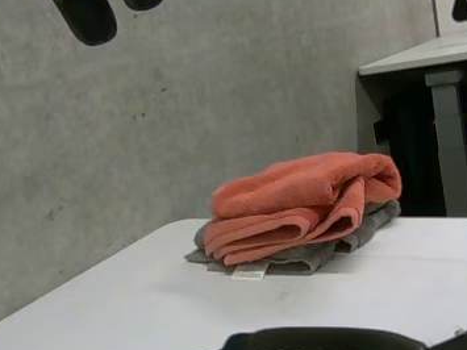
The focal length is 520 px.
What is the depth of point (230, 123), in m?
1.164
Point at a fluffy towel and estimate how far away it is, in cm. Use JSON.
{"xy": [309, 200], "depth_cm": 62.1}
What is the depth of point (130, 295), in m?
0.691
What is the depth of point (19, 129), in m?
0.742
